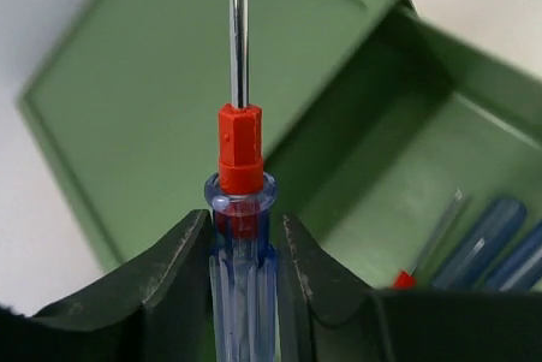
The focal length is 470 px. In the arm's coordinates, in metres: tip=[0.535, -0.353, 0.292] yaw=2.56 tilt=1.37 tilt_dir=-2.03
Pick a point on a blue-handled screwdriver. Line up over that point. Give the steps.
Blue-handled screwdriver: at (240, 324)
Spot straight below the gripper: (241, 222)
Gap right in the image ~ -0.004 m
Gap up in the image ~ -0.030 m
Image right, in the arm's axes = (cos(yaw), sin(yaw)) = (cos(2.56), sin(2.56)) = (-0.836, 0.549)
Image up, in the arm's axes = (-sin(yaw), cos(yaw)) = (-0.549, -0.836)
Move = gap right * image right + gap up * image up = -0.004 * (-0.836, 0.549) + (-0.030) * (-0.549, -0.836) = (0.020, 0.023) m
New position = tip + move = (0.535, -0.353) + (0.020, 0.023) = (0.555, -0.330) m
Distance to move = sqrt(0.020**2 + 0.023**2) = 0.030 m
Lined up to begin with (within 0.02 m)? 0.030 >= 0.02, so no
